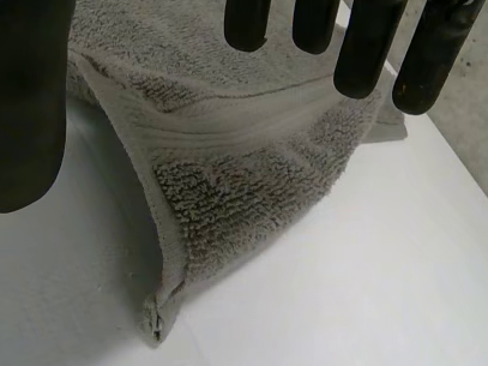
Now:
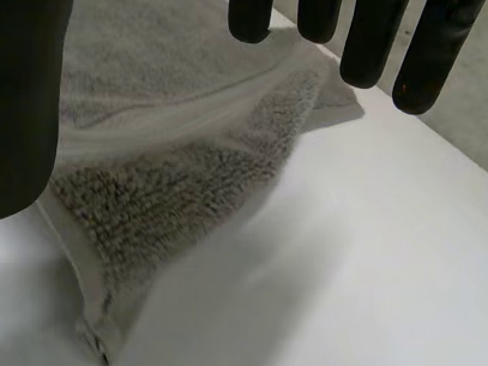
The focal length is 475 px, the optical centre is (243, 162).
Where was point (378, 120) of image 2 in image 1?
[417, 145]
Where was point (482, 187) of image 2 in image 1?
out of view
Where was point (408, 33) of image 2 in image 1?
[469, 65]
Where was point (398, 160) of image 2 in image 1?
[427, 191]
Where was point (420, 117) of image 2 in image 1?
[455, 149]
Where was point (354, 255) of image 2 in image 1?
[372, 279]
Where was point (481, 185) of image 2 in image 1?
out of view
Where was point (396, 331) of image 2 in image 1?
[393, 361]
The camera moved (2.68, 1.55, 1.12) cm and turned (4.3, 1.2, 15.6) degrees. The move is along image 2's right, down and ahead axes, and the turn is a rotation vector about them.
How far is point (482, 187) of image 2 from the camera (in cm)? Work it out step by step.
In image 1: out of view, so can't triangulate
Estimated depth ≈ 52.1 cm
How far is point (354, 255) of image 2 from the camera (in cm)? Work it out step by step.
In image 1: (372, 279)
Lens distortion: small
With the camera's turn undone = (372, 279) rotated by (-4.3, -1.2, -15.6) degrees = (396, 278)
Parallax in x = 396 - 354 = 42 px
Pixels from centre = 396 - 243 = 153 px
Depth = (focal length × move right - pixels from centre × move ahead) / parallax = (475 × 2.68 - 153 × 1.12) / 42 = (1273 - 171.36) / 42 = 1101.64 / 42 = 26.2 cm
